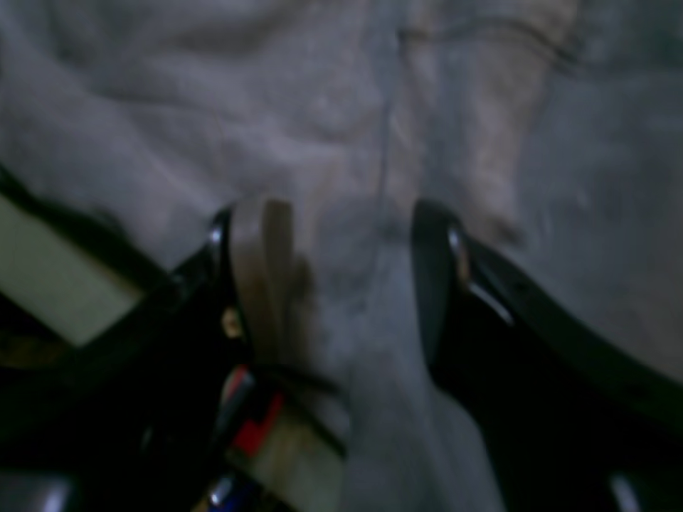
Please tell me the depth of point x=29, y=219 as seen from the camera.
around 17.3cm

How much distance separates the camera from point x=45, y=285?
around 16.7cm

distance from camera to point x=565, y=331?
around 6.5cm

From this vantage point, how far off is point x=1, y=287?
around 17.3cm

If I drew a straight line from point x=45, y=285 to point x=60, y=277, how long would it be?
around 0.9cm

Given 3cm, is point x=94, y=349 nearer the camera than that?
no

